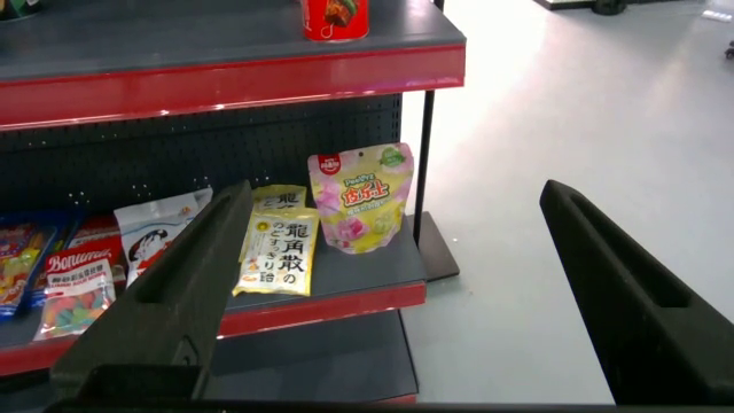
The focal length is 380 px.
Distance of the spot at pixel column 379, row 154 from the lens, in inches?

24.4 inches

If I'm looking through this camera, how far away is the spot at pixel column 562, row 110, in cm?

203.8 centimetres

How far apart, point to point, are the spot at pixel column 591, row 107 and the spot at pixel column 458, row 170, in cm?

97.2 centimetres

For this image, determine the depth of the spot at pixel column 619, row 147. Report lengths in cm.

186.8 centimetres

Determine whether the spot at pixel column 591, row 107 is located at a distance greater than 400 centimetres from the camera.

No

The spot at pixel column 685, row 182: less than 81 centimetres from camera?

No

